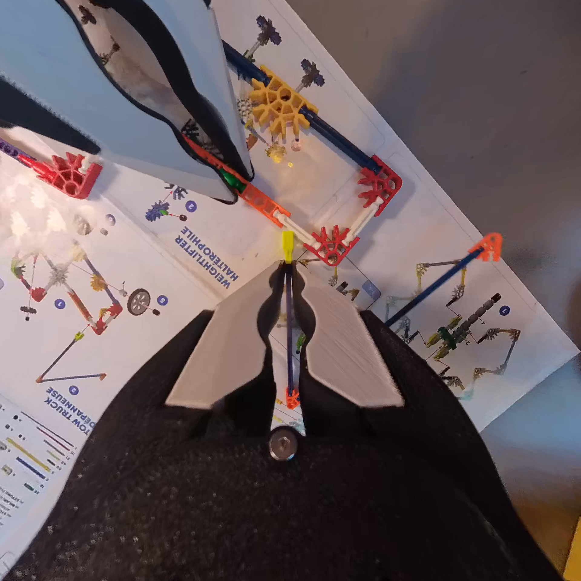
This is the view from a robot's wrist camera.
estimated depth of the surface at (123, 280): 15.4 cm
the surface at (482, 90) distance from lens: 13.8 cm
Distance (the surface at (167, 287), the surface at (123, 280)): 2.8 cm
